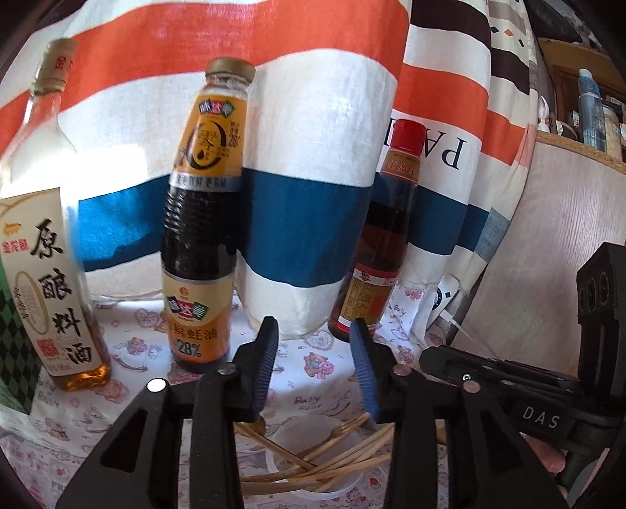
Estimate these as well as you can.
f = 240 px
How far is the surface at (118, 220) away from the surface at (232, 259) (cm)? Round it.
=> Approximately 10 centimeters.
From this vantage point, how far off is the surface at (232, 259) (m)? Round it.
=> Approximately 0.16 meters.
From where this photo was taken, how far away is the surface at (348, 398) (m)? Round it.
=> Approximately 0.25 meters.
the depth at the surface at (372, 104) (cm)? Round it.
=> Approximately 11 centimeters.
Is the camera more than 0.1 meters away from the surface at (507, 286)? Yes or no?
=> Yes.
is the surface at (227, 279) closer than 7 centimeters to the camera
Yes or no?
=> No.
